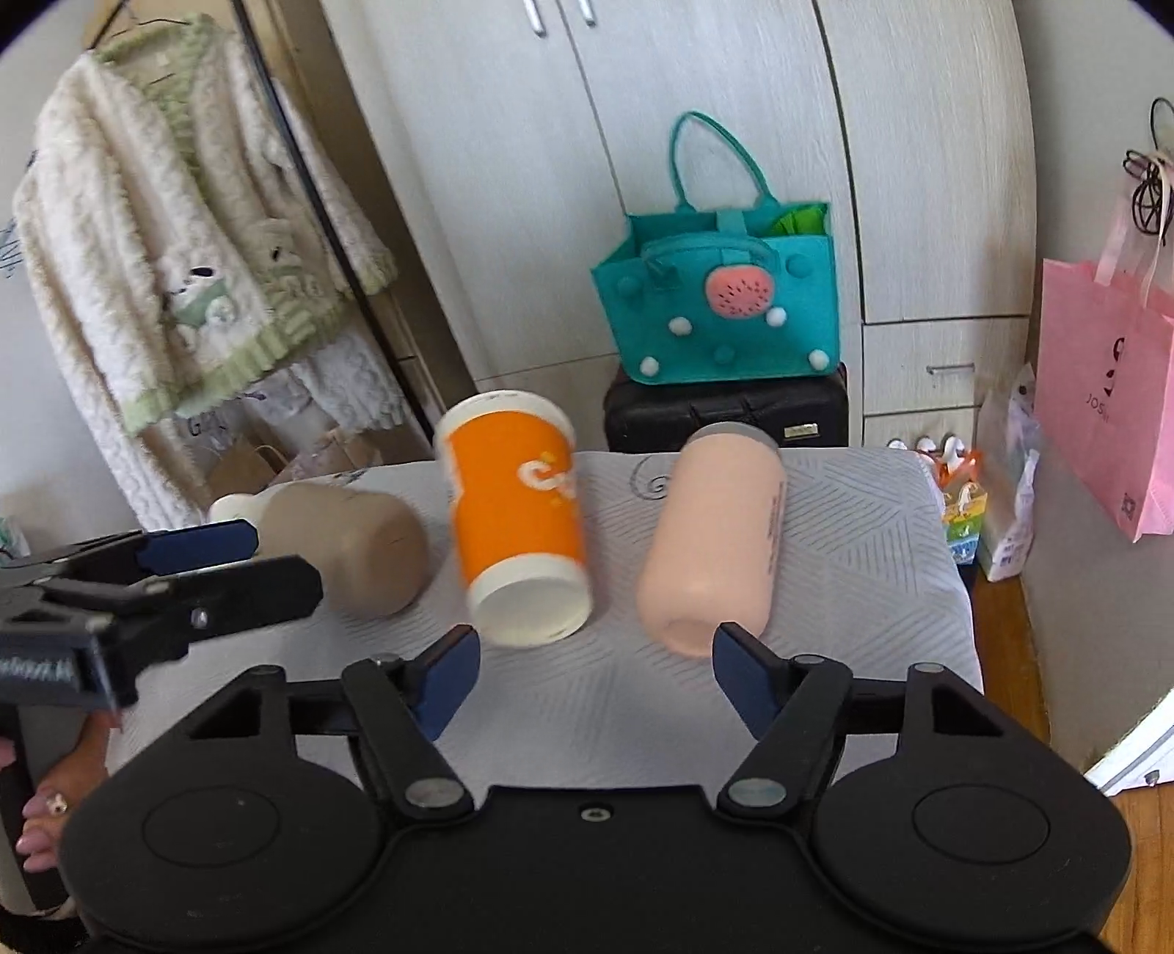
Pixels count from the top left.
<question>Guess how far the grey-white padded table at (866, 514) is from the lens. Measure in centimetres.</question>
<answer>About 29.1 centimetres</answer>
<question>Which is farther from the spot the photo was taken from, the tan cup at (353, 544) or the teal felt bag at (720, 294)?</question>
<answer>The teal felt bag</answer>
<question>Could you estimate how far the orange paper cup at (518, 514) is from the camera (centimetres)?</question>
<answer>About 26.9 centimetres</answer>
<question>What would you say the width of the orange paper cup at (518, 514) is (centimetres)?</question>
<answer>About 7.0 centimetres</answer>
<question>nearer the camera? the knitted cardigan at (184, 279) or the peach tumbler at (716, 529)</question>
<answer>The peach tumbler</answer>
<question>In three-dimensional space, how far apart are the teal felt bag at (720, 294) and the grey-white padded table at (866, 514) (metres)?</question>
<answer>About 0.388 metres</answer>
